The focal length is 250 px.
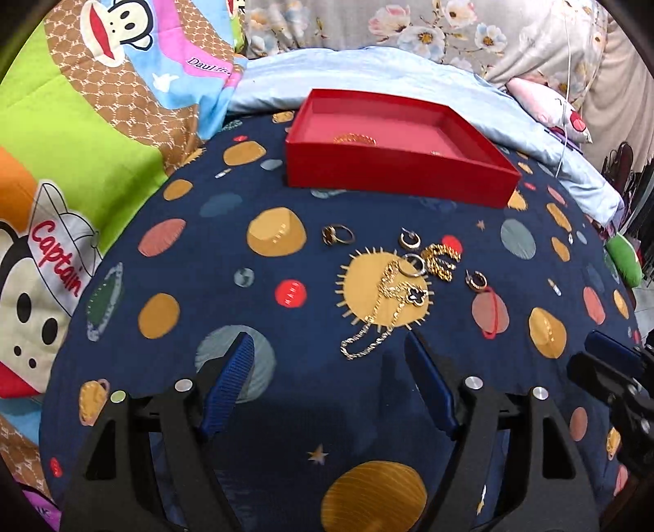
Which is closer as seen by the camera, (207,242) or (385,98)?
(207,242)

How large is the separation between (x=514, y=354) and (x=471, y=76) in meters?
1.278

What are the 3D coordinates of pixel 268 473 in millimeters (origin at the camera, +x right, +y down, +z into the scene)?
(-30, 105, 93)

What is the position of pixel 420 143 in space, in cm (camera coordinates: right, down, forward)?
(13.6, -17.9, 31.8)

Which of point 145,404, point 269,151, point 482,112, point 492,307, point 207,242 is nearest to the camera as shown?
point 145,404

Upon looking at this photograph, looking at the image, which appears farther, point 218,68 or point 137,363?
point 218,68

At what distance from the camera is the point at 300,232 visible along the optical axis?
195 mm

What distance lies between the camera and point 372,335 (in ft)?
0.476

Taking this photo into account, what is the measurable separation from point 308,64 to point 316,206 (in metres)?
0.721

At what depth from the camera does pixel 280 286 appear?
164 mm

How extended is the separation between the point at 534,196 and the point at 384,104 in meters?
0.281

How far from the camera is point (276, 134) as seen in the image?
12.69 inches

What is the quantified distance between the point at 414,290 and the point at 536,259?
153 millimetres

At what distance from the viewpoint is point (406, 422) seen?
0.368 ft

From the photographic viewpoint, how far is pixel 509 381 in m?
0.121

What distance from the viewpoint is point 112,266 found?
0.549 feet

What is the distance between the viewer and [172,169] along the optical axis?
27.3 cm

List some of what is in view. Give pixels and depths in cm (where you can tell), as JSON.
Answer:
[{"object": "red tray", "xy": [393, 176], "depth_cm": 21.3}, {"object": "gold bangle", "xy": [354, 139]}, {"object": "planet-print bedspread", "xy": [204, 254], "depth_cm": 17.8}, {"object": "ring", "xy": [337, 234]}, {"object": "gold chain necklace", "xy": [384, 311]}]
